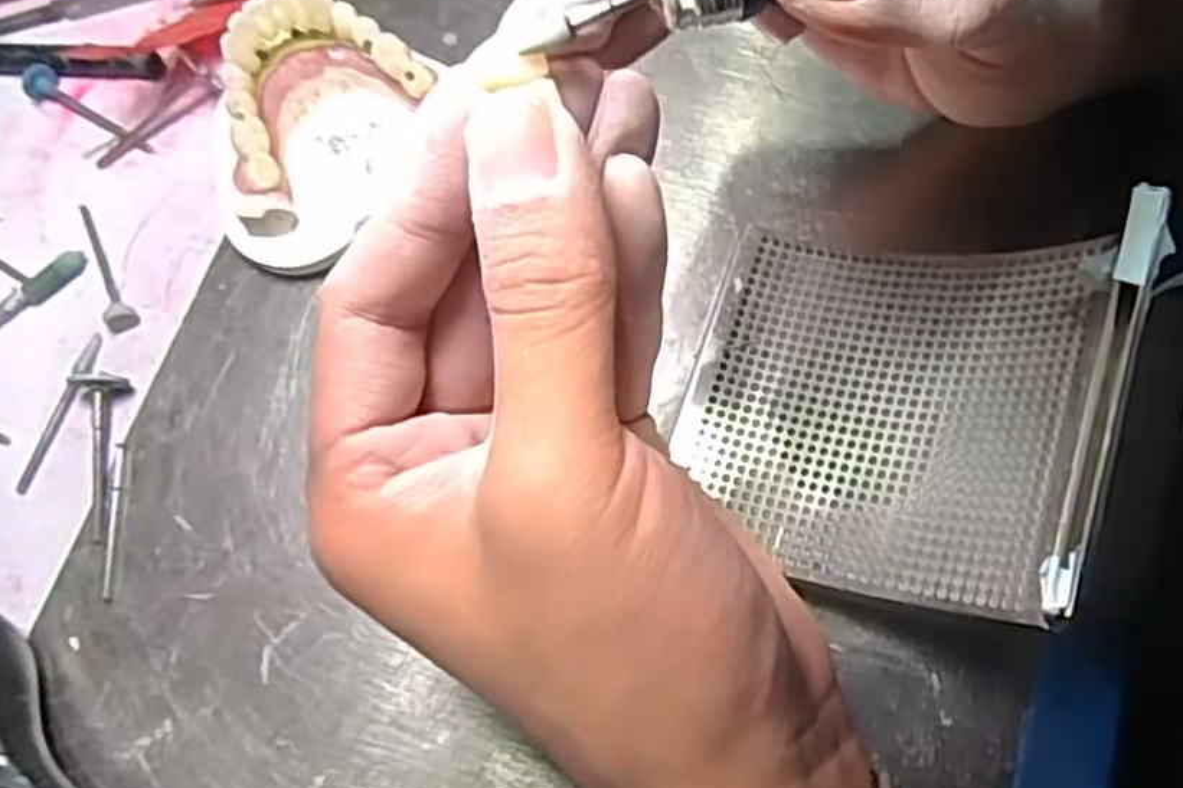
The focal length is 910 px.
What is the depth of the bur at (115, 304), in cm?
27.2
